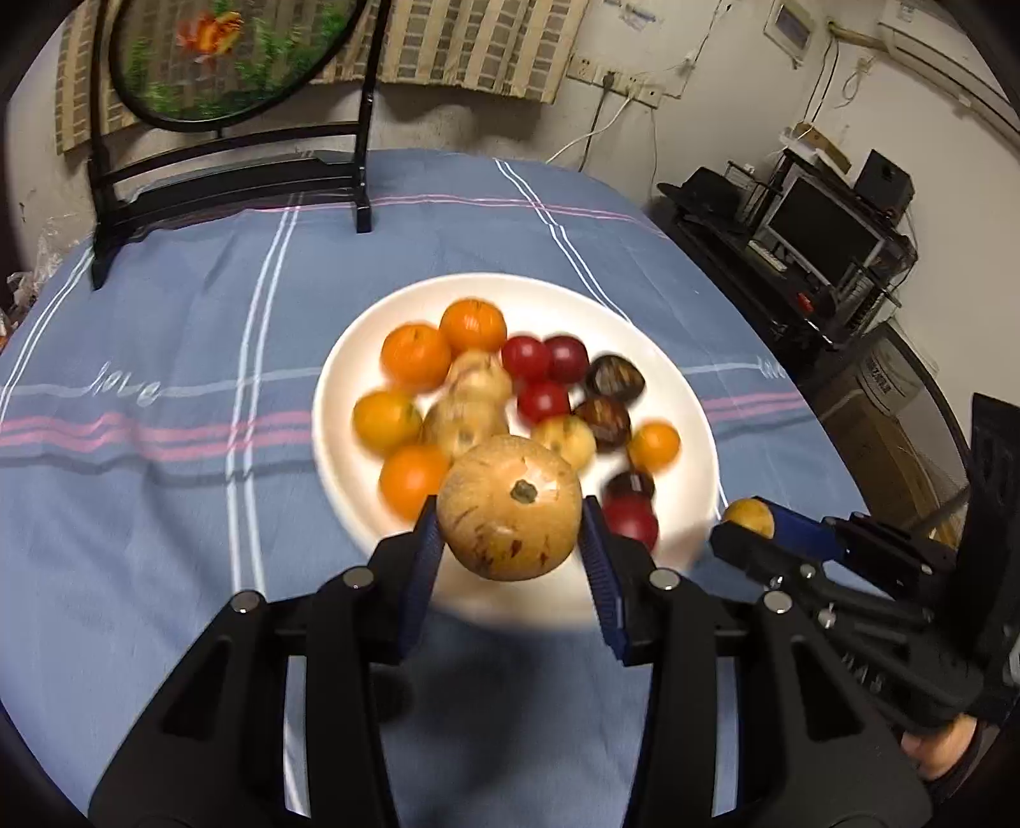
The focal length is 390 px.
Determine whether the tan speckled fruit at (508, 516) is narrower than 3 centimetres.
No.
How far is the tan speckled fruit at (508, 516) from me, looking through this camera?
Approximately 10.0 centimetres.
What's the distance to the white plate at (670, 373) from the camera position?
Approximately 28.7 centimetres.
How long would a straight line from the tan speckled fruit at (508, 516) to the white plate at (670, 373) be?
Approximately 23.1 centimetres.
